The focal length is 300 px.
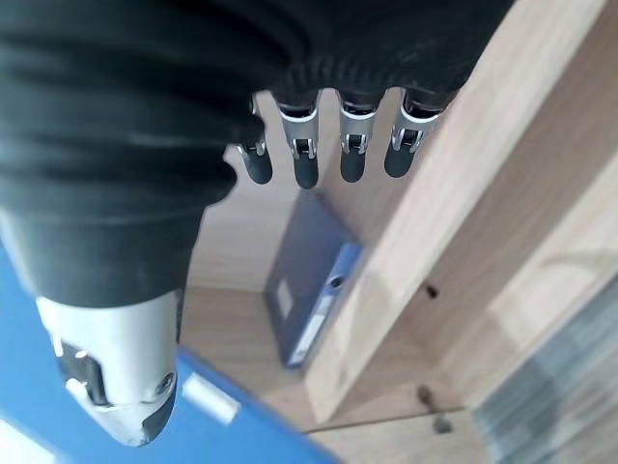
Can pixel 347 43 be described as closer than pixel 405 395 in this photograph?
Yes

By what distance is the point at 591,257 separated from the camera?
0.524 meters

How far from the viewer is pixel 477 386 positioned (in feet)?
2.203

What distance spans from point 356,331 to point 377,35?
449 mm

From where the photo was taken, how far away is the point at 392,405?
629 mm

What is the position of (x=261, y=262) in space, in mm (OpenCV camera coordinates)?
(-78, 38, 728)

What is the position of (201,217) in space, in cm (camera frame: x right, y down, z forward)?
(-2.1, -0.7, 7.1)

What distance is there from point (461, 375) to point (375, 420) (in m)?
0.262

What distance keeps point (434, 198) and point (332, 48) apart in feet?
1.152

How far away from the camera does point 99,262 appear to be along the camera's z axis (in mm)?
59

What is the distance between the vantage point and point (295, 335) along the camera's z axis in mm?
560

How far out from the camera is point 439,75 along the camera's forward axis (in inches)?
3.28

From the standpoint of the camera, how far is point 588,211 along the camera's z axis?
20.97 inches

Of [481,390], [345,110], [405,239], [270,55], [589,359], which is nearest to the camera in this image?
[270,55]

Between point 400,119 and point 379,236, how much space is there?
32.5 cm

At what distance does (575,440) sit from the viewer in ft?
1.832

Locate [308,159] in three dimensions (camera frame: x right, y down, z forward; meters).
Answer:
(0.009, -0.052, 0.180)

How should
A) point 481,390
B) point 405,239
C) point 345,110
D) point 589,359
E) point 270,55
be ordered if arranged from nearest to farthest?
1. point 270,55
2. point 345,110
3. point 405,239
4. point 589,359
5. point 481,390

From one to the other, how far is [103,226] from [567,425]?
83.9 centimetres

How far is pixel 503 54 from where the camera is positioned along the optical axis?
0.318m

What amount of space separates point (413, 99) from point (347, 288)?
15.90 inches

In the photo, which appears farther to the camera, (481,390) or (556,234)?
(481,390)

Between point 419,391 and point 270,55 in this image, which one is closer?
point 270,55
